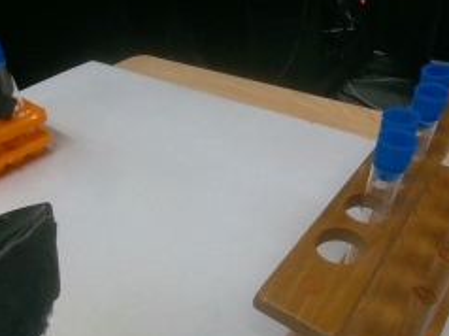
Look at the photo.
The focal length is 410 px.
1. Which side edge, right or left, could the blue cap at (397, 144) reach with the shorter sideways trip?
Right.
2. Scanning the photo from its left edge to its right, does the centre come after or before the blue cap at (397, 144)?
Before.
